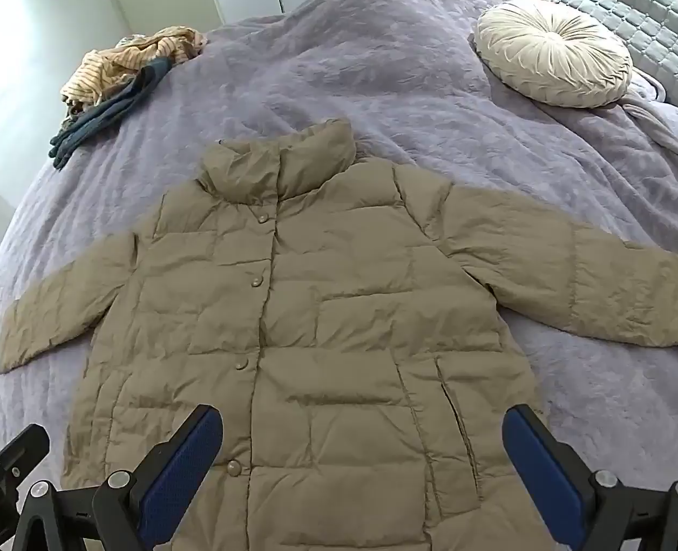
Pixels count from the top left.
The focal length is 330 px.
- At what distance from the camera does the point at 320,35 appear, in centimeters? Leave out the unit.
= 64.0
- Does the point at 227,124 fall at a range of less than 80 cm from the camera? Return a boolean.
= true
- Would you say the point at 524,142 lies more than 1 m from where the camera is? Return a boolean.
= false
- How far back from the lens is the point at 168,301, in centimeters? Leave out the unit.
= 37.2
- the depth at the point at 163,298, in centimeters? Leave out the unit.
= 37.4
